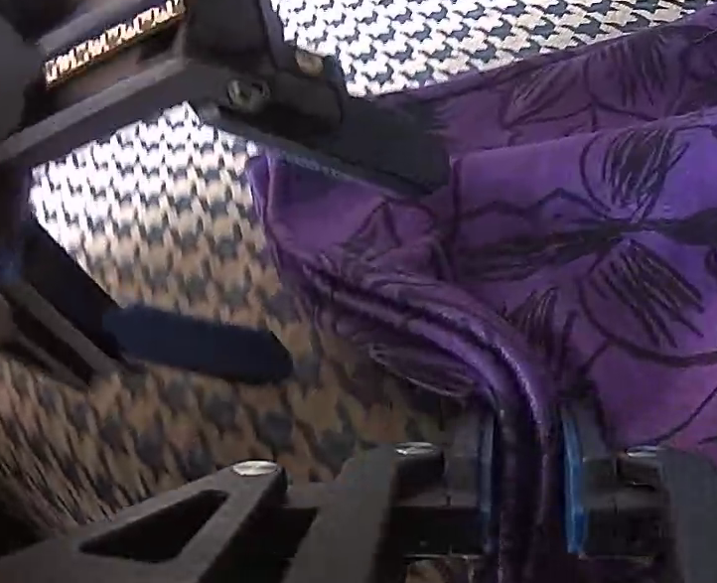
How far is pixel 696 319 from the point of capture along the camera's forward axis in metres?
0.16

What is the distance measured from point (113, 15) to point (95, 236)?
23.9 cm

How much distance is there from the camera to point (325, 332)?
9.27 inches

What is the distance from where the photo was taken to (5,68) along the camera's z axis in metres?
0.13

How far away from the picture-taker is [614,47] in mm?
262

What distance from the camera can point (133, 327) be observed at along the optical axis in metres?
0.20

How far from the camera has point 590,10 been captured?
0.34m

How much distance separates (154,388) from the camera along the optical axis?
25.3 centimetres

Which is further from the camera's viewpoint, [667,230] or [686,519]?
[667,230]

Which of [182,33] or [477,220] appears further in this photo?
[477,220]

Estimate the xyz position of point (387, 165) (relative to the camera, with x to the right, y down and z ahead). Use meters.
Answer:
(0.006, -0.027, 0.158)

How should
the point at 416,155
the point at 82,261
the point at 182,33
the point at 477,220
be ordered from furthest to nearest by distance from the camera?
the point at 82,261 → the point at 477,220 → the point at 416,155 → the point at 182,33

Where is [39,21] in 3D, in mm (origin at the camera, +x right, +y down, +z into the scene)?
(-60, -46, 119)

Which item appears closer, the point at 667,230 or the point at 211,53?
the point at 211,53

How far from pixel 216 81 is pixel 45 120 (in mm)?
40

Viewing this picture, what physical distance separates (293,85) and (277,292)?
0.423 feet

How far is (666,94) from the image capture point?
0.808 feet

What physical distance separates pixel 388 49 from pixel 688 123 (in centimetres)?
22.9

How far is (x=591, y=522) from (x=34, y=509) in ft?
0.93

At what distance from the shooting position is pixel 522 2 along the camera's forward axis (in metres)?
0.37

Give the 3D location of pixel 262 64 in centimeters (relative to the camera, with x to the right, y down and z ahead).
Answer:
(-1.9, -4.2, 13.3)

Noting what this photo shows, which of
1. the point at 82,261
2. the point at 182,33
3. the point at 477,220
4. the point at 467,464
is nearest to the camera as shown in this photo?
the point at 467,464

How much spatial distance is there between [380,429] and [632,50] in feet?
0.56
